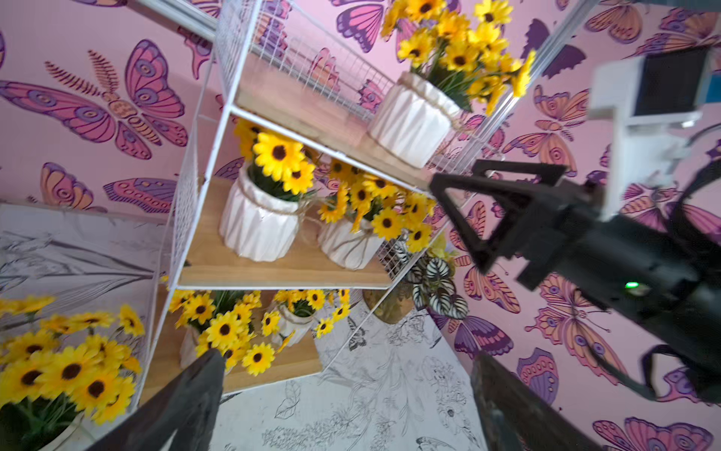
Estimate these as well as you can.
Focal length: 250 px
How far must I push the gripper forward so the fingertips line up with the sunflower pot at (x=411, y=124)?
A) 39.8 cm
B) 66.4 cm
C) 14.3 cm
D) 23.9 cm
D
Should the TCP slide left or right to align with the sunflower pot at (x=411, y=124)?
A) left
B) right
B
